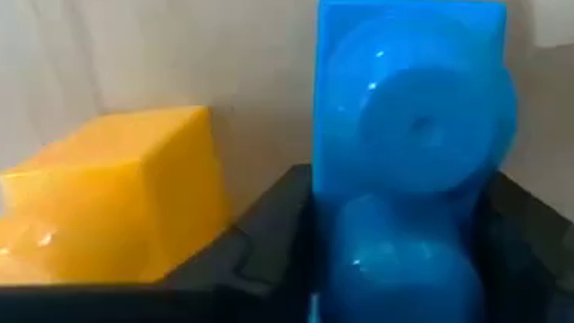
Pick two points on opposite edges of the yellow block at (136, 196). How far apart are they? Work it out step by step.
Actual size ~ 4.8 cm
Edges: (9, 210), (222, 188)
Apparent size = sqrt((222 - 9)**2 + (210 - 188)**2) = 214 px
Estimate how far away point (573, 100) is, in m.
0.121
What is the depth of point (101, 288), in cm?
3.6
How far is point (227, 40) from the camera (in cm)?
12.2
